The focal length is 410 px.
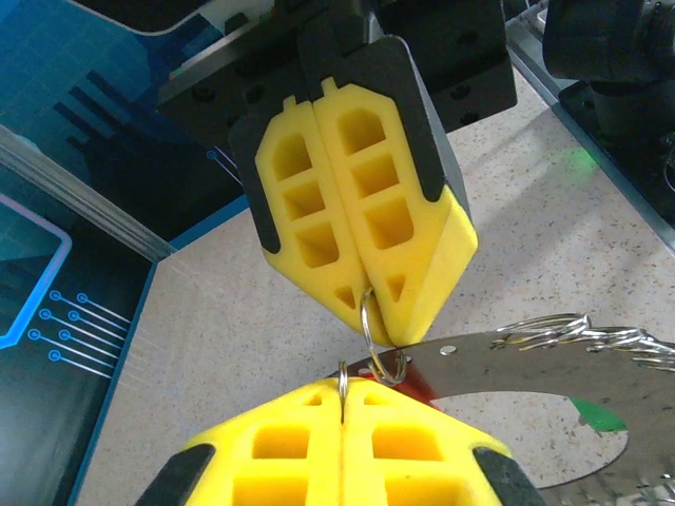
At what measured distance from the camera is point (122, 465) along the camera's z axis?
515 mm

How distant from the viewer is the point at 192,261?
0.731m

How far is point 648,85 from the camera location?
0.998ft

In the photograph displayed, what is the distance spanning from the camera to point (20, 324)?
599 mm

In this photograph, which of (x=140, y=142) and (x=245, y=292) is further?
(x=140, y=142)

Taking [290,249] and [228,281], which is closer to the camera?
[290,249]

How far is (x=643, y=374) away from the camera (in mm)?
105

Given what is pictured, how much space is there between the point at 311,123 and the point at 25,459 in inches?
26.37

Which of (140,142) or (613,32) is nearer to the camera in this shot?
(613,32)

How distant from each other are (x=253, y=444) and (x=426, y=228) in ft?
0.183

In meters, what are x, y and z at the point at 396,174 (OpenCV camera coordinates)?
(0.014, -0.019, 0.098)

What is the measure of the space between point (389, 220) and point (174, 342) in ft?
1.938

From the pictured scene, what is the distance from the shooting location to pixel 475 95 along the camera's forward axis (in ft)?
0.448

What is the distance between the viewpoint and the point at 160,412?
20.95 inches

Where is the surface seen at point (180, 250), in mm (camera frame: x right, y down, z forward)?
(-300, -4, 785)

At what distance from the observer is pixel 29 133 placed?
26.49 inches

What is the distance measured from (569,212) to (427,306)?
32.0cm

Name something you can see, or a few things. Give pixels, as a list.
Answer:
- flat grey keyring [527,361]
